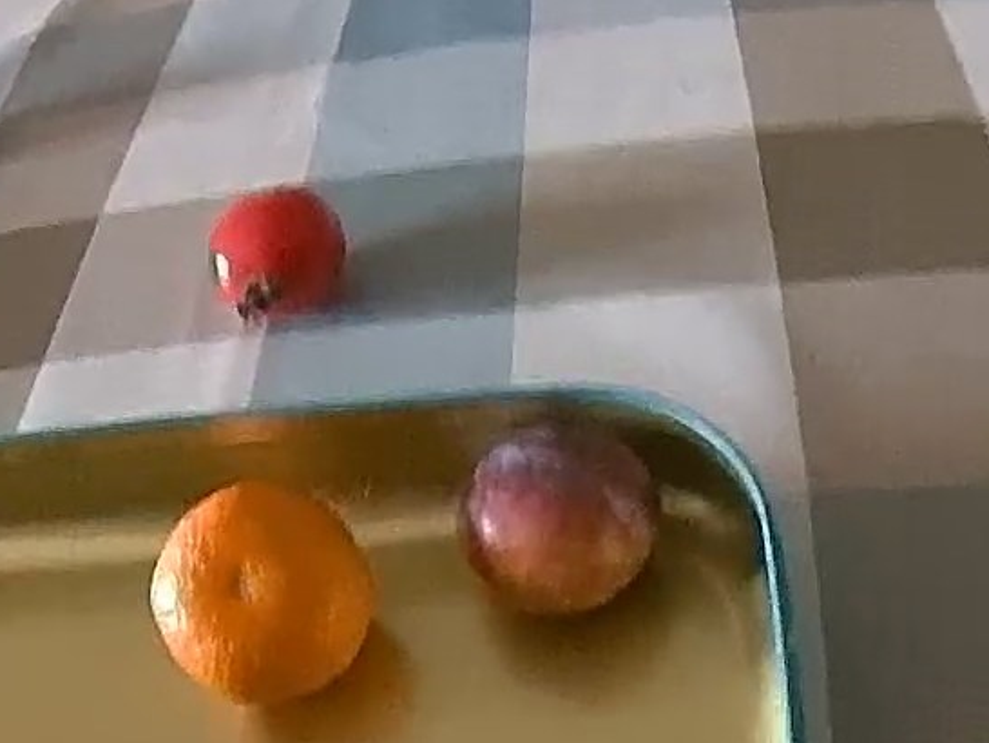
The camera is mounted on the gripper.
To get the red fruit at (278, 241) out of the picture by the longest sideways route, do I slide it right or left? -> Right
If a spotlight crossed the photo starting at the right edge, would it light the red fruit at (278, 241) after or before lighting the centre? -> After
